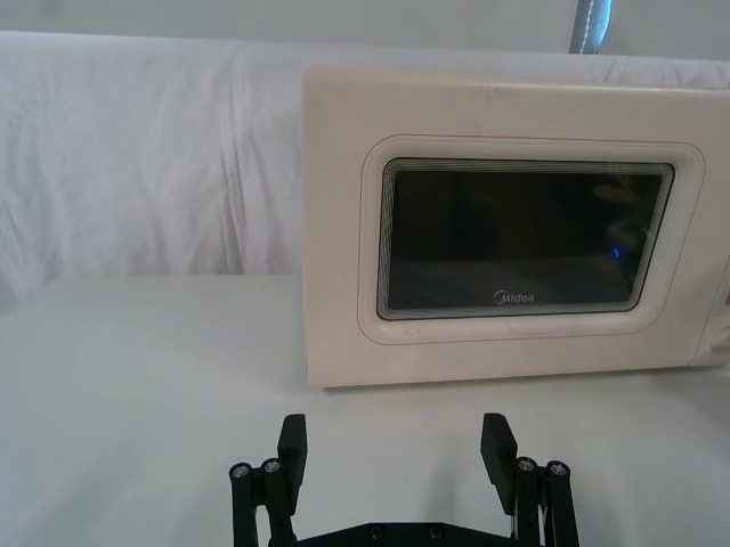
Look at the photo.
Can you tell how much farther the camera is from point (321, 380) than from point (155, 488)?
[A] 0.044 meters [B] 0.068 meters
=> B
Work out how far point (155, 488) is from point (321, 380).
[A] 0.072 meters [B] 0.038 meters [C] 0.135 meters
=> C
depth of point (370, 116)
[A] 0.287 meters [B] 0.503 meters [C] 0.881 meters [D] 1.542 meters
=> A
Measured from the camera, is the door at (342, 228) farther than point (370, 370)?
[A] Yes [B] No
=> B
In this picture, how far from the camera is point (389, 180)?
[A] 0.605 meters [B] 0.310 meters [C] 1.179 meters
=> B
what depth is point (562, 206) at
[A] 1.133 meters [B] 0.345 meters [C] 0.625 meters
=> B
